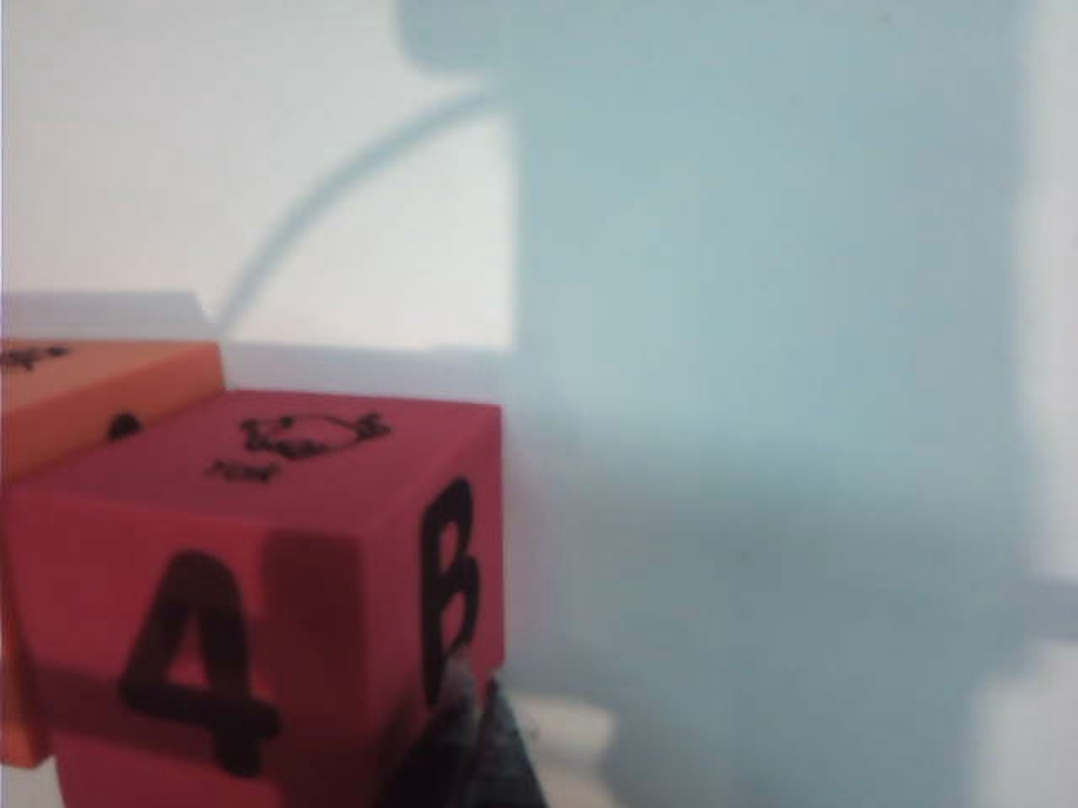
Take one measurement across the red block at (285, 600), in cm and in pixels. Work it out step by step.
Actual size: about 7.1 cm
Edge pixels: (19, 600), (502, 600)
Size in the image = 502 - 19 = 483 px
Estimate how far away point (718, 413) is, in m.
0.123
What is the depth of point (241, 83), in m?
0.126
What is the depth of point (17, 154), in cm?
14.0
